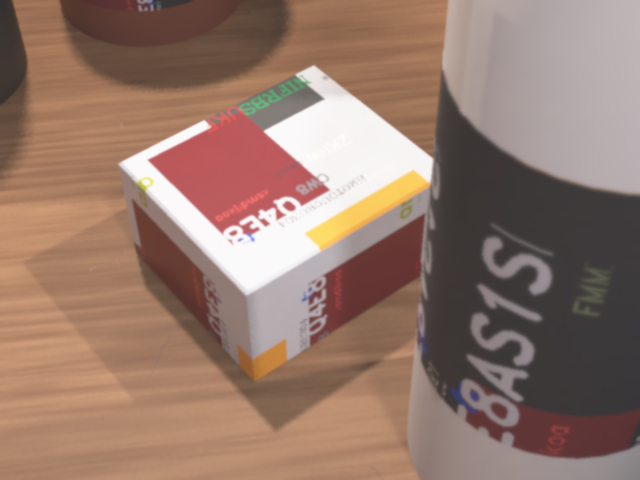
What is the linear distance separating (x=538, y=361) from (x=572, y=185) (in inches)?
1.75

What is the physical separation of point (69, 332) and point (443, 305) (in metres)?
0.123

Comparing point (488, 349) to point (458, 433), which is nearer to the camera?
point (488, 349)

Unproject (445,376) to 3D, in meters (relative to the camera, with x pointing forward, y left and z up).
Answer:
(0.218, -0.026, -0.028)

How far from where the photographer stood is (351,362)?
0.918 feet

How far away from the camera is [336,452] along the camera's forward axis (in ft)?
0.858

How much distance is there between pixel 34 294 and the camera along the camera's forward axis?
0.296m

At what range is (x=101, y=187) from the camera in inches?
12.78

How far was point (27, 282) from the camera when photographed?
0.299 metres

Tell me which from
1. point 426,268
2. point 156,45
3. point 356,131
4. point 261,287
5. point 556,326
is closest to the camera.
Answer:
point 556,326

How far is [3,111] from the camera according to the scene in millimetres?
349

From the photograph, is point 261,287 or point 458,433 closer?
point 458,433

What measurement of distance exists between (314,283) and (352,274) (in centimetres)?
1.4

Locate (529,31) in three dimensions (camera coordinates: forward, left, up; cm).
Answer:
(14.8, -2.9, 2.9)

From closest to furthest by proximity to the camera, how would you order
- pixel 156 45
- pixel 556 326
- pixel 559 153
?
pixel 559 153 → pixel 556 326 → pixel 156 45

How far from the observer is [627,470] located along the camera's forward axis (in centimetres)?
22.4

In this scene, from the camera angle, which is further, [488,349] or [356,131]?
[356,131]

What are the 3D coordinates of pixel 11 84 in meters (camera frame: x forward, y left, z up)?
(0.352, 0.102, 0.051)

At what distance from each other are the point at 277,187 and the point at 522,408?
95mm

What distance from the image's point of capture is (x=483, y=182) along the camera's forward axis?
0.572 ft

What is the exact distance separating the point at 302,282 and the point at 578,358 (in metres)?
0.088

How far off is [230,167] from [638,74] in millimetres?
149

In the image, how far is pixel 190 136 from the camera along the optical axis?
0.936ft
